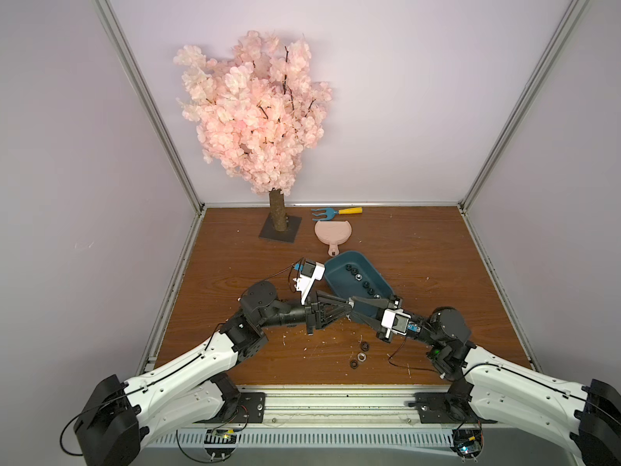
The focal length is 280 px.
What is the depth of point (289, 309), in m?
0.602
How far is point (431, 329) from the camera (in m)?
0.569
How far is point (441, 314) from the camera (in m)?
0.555
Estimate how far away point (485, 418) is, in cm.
61.5
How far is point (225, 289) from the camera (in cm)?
99.4
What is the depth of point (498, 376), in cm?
52.0
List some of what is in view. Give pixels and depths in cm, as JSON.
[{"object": "teal plastic storage box", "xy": [348, 271], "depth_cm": 101.5}, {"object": "blue yellow toy rake", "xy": [328, 214], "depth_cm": 118.4}, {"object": "aluminium front rail", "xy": [288, 407], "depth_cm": 76.7}, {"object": "pink toy dustpan", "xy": [333, 233], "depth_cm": 113.3}]
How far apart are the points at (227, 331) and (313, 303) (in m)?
0.184
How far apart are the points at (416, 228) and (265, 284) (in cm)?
78.9
